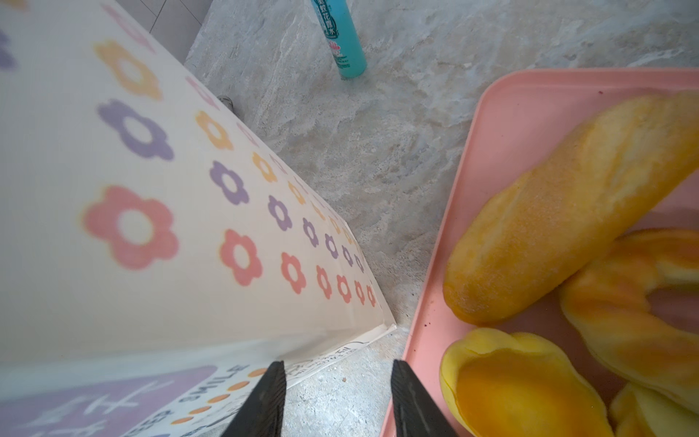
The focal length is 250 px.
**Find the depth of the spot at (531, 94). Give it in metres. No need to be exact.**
About 0.22 metres.

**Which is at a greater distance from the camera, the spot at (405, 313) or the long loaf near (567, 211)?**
The spot at (405, 313).

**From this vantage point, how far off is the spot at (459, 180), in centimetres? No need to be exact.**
About 23 centimetres.

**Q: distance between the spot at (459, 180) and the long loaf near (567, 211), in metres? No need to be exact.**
About 0.09 metres.

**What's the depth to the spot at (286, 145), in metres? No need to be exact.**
About 0.33 metres.

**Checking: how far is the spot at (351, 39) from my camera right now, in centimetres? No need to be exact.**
About 27 centimetres.

